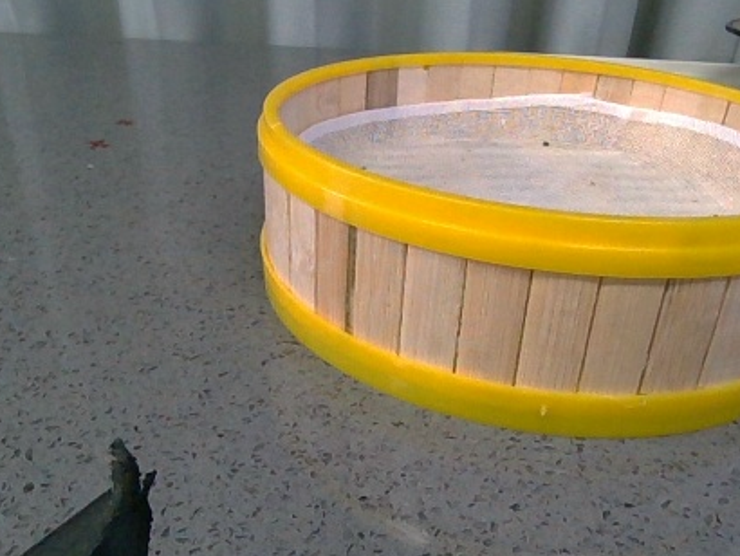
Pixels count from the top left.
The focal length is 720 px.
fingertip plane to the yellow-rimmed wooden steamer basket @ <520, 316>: 9.7 centimetres
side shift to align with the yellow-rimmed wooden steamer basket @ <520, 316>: 3.0 centimetres to the right
